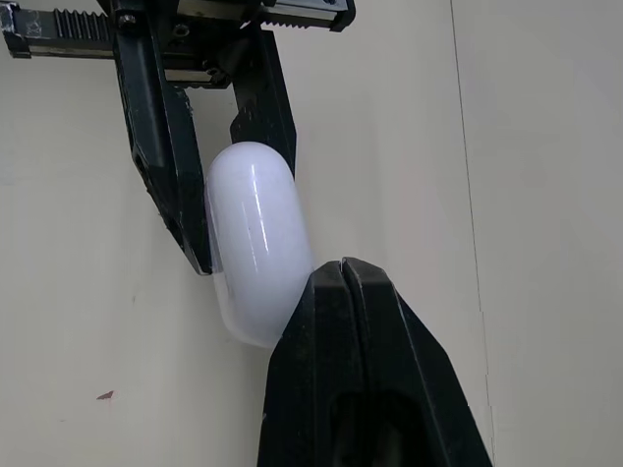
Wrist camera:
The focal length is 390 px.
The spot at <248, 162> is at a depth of 96 mm.
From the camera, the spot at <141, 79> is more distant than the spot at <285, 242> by 22 mm.
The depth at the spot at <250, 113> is 147 mm.
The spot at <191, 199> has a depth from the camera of 107 mm.
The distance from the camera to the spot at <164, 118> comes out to 110 mm.
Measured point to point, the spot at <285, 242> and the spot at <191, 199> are 34 mm apart.
